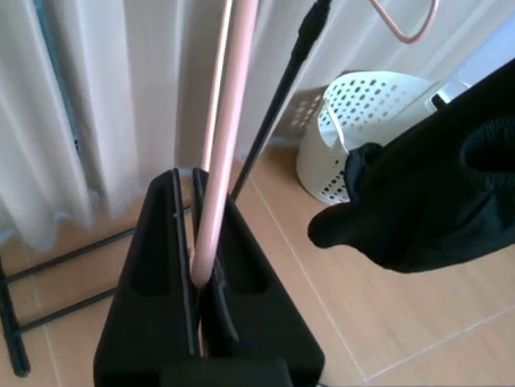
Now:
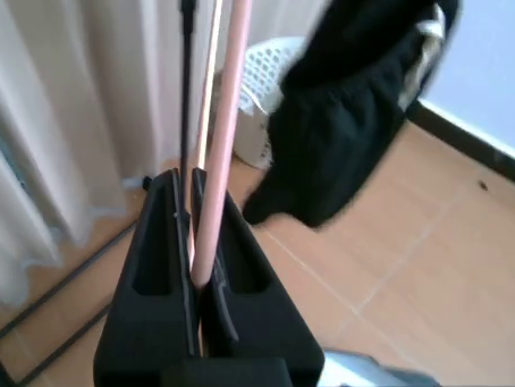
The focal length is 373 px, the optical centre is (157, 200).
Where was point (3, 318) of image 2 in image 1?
[25, 260]
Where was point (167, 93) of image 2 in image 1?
[250, 96]
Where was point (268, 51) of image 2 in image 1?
[372, 82]
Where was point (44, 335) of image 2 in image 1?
[57, 290]
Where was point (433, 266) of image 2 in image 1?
[468, 364]
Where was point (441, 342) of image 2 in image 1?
out of view
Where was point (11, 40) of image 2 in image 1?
[112, 11]
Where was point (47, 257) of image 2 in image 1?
[80, 216]
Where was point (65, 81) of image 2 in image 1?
[151, 62]
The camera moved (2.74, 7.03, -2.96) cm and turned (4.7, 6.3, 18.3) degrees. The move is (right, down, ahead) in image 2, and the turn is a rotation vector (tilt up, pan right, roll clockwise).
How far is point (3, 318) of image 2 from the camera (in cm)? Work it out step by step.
Match in image 1: (25, 260)
Lens distortion: small
With the camera's turn undone = (25, 260) rotated by (-4.7, -6.3, -18.3) degrees = (7, 343)
Parallax in y = 343 - 318 = 25 px
Pixels from centre = 343 - 200 = 143 px
Depth = (focal length × move down - pixels from centre × move ahead) / parallax = (373 × 7.03 - 143 × (-2.96)) / 25 = (2622.19 - (-423.28)) / 25 = 3045.47 / 25 = 121.8 cm
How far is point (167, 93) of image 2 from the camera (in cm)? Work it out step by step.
Match in image 1: (250, 96)
Lens distortion: small
With the camera's turn undone = (250, 96) rotated by (-4.7, -6.3, -18.3) degrees = (176, 113)
Parallax in y = 113 - 93 = 20 px
Pixels from centre = 113 - 200 = -87 px
Depth = (focal length × move down - pixels from centre × move ahead) / parallax = (373 × 7.03 - (-87) × (-2.96)) / 20 = (2622.19 - 257.52) / 20 = 2364.67 / 20 = 118.2 cm
